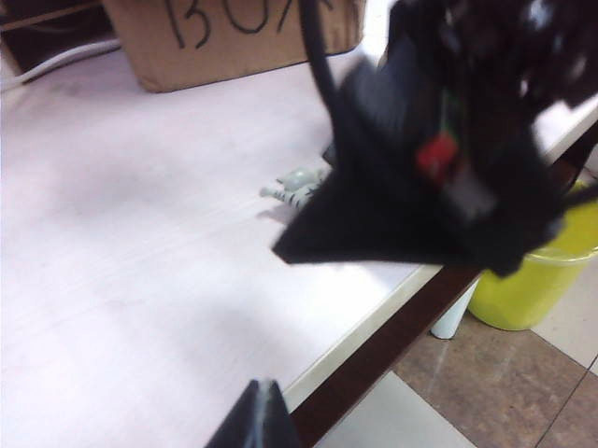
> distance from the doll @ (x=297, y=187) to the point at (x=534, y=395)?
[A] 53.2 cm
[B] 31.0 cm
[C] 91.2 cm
C
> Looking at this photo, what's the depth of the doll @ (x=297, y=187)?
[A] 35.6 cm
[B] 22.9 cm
B
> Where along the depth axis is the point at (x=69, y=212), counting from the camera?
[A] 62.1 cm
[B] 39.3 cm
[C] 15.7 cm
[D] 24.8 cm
D
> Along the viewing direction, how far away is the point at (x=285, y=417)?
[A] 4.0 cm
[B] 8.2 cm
B
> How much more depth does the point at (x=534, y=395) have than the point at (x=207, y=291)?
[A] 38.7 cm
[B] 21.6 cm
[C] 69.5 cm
C
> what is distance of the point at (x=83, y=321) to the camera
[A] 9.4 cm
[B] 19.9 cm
B
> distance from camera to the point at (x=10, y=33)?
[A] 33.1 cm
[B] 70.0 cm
A
